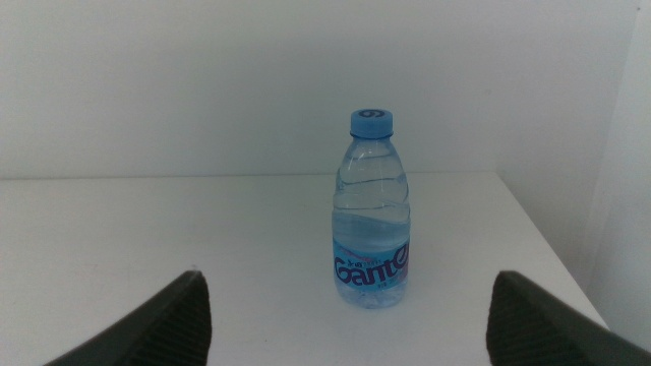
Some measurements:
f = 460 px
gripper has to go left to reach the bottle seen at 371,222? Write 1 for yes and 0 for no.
0
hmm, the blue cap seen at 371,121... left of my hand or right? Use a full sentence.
Relative to my fingers, the blue cap seen at 371,121 is on my right.
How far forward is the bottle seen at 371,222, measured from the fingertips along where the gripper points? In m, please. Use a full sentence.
The fingertips would draw even with the bottle seen at 371,222 after a forward move of 0.225 metres.
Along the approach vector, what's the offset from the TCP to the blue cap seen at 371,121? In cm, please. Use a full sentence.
The fingertips would draw even with the blue cap seen at 371,121 after a forward move of 23.1 centimetres.
